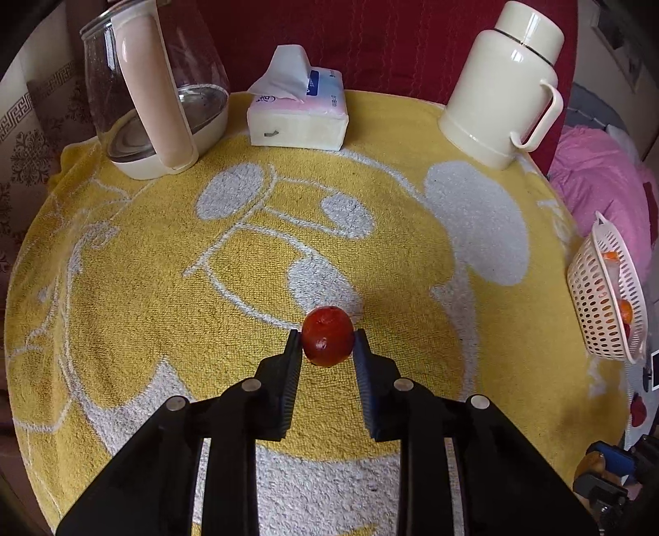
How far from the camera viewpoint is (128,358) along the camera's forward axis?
12.3 cm

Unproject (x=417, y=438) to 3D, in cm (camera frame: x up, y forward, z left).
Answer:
(-4.5, 5.5, -2.5)

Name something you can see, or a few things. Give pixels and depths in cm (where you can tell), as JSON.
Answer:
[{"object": "tissue pack", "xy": [298, 111], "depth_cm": 19.1}, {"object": "yellow cartoon towel", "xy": [164, 288], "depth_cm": 14.8}, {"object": "basket", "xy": [593, 305]}, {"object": "glass kettle", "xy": [156, 95]}, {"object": "small red fruit", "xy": [327, 341], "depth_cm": 11.1}, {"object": "cream thermos jug", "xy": [502, 86]}]

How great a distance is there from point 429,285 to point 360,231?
0.064 m

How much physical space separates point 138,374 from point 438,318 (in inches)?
8.16

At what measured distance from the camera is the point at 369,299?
164 millimetres

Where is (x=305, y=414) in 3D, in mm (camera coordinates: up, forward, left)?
(-81, 128, 12)

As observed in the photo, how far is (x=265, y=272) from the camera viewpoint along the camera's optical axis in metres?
0.162

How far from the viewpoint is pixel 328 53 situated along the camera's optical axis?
1.639 ft

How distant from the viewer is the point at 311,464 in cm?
11.4

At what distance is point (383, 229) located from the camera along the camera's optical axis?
7.36 inches

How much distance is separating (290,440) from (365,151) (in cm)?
25.5

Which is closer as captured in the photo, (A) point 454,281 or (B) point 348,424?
(B) point 348,424

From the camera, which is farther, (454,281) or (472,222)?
(472,222)

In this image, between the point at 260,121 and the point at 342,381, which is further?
the point at 260,121

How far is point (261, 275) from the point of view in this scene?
0.528 ft

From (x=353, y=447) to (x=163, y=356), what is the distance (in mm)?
128

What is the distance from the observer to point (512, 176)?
10.56 inches
